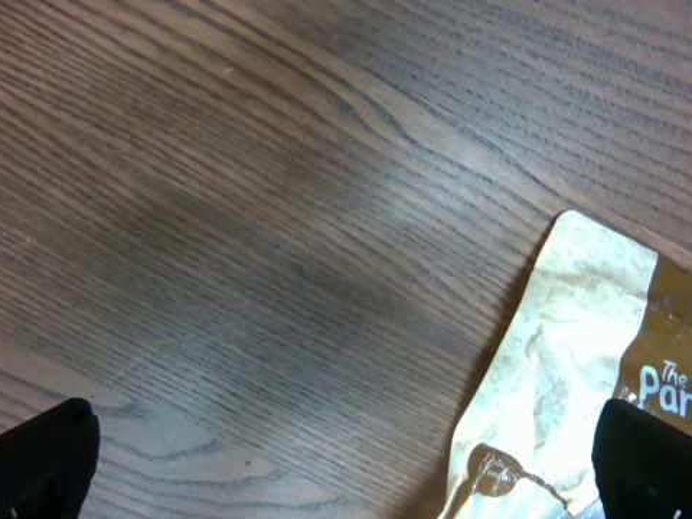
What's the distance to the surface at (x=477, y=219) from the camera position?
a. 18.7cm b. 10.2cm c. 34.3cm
a
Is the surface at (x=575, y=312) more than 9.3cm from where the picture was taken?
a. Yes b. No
a
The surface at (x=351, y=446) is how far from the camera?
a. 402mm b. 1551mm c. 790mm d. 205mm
d
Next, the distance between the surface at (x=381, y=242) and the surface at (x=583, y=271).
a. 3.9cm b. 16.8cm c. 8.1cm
c
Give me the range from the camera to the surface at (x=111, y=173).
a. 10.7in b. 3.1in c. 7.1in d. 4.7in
c
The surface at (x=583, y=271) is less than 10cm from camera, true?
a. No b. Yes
a
